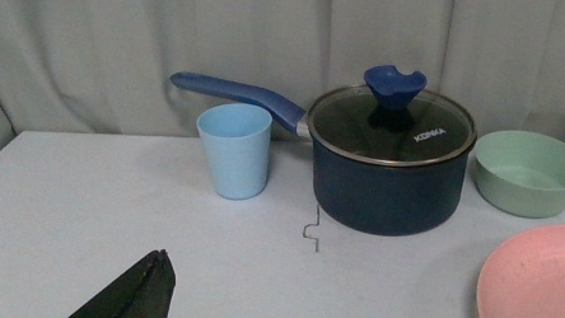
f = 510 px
Operator: In the direction the gripper is pointing, how far off is the saucepan?
a: 36 centimetres
b: 18 centimetres
c: 4 centimetres
d: 9 centimetres
Robot: a
Operator: what's the forward distance to the blue cup from the fingertips along the tool axis
a: 36 centimetres
b: 19 centimetres
Robot: a
Operator: The saucepan sits on which side of the fingers, left or right?
a: right
b: left
Robot: a
Operator: Still short of the pink plate near (531, 290) after the jaws advance 46 centimetres straight ahead?
a: Yes
b: No
Robot: b
Operator: To grab the pink plate near (531, 290), do I steer left or right?
a: right
b: left
Robot: a
Operator: Compute the lateral displacement of the blue cup from the center of the fingertips.
a: right 9 centimetres
b: left 9 centimetres
Robot: b
